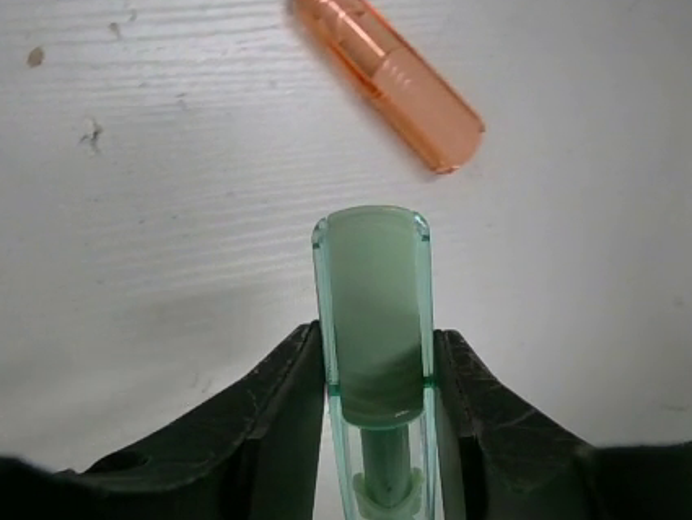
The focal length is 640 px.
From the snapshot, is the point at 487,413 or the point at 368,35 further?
the point at 368,35

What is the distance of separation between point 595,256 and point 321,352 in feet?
0.606

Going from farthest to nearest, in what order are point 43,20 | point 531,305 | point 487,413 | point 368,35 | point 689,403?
point 689,403
point 531,305
point 368,35
point 43,20
point 487,413

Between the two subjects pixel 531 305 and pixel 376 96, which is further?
pixel 531 305

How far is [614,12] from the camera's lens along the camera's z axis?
275 millimetres

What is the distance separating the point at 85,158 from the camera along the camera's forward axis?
205 mm

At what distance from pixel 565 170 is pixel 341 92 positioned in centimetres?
10.7

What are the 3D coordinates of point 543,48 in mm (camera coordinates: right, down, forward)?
(83, -89, 263)

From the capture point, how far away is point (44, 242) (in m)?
0.202

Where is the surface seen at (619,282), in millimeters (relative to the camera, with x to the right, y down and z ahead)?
(127, 11, 286)

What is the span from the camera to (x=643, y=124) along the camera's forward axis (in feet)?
0.937

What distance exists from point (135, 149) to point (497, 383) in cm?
15.1

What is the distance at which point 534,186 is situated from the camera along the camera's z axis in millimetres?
266

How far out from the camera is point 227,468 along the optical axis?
7.2 cm

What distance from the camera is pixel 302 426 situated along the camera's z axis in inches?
4.34

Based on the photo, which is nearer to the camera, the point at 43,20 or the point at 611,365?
the point at 43,20

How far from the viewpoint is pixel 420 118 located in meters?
0.232

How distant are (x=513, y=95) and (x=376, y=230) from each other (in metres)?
0.152

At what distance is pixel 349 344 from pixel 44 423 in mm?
121

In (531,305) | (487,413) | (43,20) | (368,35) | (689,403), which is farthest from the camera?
(689,403)

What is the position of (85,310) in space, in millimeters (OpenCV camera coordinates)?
(-82, 16, 208)

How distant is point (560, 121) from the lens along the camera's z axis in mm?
269

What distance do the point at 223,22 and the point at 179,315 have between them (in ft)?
0.324
